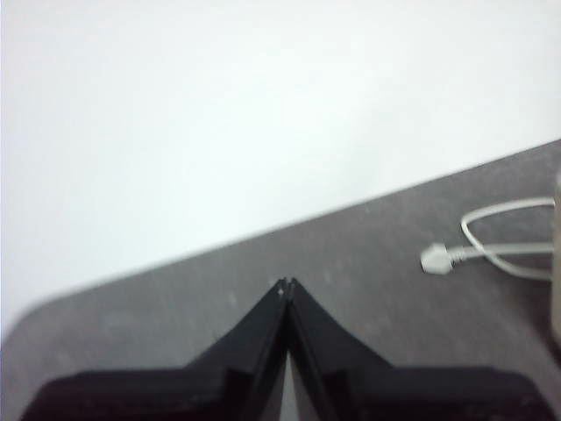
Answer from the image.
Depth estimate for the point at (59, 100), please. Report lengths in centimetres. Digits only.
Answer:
61.1
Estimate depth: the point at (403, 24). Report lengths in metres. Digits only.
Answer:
0.690
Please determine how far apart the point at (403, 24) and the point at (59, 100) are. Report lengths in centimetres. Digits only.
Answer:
57.5
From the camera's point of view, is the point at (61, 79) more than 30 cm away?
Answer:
Yes
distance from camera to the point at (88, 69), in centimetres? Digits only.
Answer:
60.4
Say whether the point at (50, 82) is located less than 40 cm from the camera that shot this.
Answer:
No
